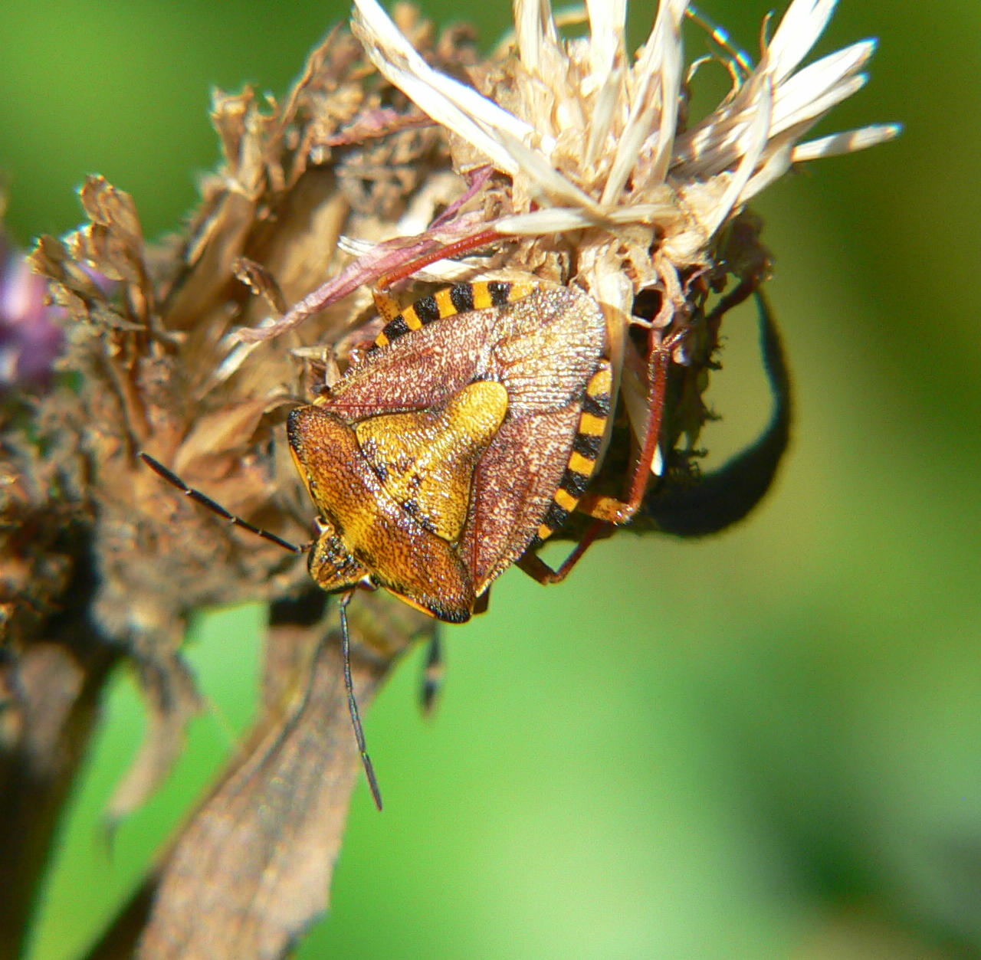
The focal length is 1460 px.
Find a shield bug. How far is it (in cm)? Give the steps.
Pixel: (451, 446)
Edge pixels: (326, 588), (585, 297)
Size in pixels = √((585 − 326)² + (588 − 297)²) = 390 px
True size ≈ 1.2 cm
Depth = focal length × true size ÷ size in pixels = 1460 × 1.2 ÷ 390 = 4.5 cm
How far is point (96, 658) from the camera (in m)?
0.05
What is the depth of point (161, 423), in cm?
4.6
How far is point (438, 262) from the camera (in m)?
0.04
